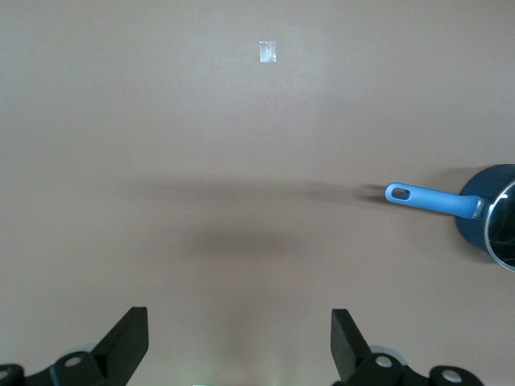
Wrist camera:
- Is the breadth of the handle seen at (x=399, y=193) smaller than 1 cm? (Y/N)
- N.
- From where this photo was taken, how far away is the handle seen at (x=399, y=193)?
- About 45.1 cm.
